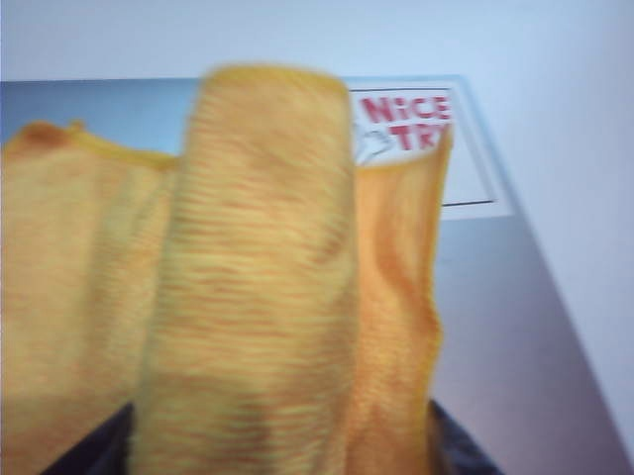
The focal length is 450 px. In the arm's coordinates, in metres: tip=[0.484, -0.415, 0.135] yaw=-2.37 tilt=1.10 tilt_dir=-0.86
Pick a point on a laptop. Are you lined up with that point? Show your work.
Laptop: at (535, 328)
Where the gripper would land, going straight down: (270, 461)
Gap right in the picture ≈ 0.105 m
Gap up in the picture ≈ 0.053 m
Picture right, in the arm's axes = (cos(yaw), sin(yaw)) = (cos(-2.37), sin(-2.37)) = (-0.717, -0.697)
Picture up, in the arm's axes = (-sin(yaw), cos(yaw)) = (0.697, -0.717)
Move = gap right × picture right + gap up × picture up = 0.105 × (-0.717, -0.697) + 0.053 × (0.697, -0.717) = (-0.038, -0.111) m
Target = tip + move = (0.484, -0.415) + (-0.038, -0.111) = (0.446, -0.526) m
Distance to move = √((-0.038)² + (-0.111)²) = 0.117 m
Lined up (within 0.02 m)? 0.117 ≥ 0.02, so no
